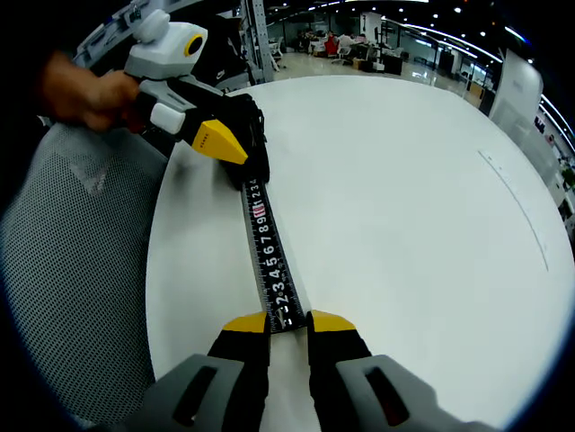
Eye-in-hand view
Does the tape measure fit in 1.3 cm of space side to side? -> nope
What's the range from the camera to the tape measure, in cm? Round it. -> 13
